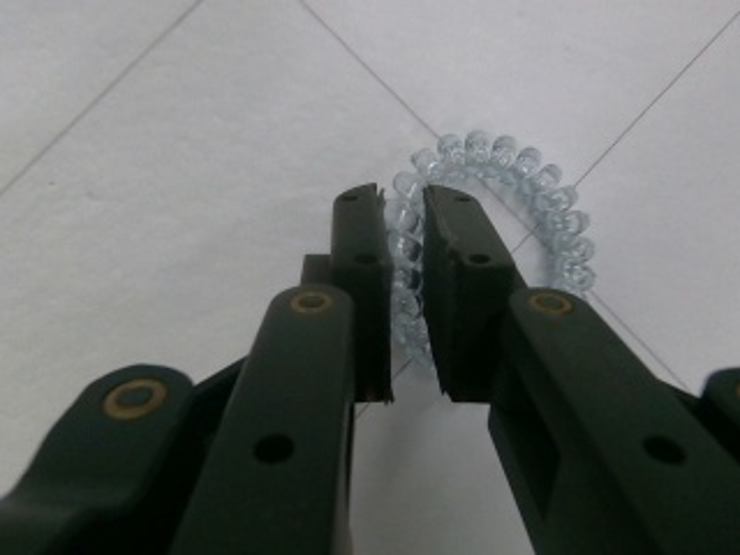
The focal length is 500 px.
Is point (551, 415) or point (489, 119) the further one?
point (489, 119)

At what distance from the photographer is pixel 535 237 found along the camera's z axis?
115 millimetres

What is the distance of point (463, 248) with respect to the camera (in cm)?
8.8

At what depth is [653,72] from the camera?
0.123 meters

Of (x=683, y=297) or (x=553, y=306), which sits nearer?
(x=553, y=306)

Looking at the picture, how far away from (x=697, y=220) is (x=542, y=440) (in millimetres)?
83

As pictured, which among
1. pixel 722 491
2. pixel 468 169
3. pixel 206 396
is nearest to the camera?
pixel 722 491

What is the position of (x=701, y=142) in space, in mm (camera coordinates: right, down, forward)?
(82, -34, 124)

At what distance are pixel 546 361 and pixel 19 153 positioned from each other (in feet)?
0.390

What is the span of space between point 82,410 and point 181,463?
1.4 centimetres

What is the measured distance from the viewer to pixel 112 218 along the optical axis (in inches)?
4.48

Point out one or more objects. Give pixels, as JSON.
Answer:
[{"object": "clear coil hair tie", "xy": [502, 218]}]

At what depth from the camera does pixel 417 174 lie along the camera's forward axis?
112mm

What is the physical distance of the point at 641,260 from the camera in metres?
0.122

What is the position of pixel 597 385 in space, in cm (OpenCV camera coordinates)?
(2.8, 1.3, 6.2)

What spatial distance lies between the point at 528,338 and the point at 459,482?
2.42 inches

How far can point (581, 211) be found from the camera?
0.392 feet

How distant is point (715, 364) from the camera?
4.87 inches
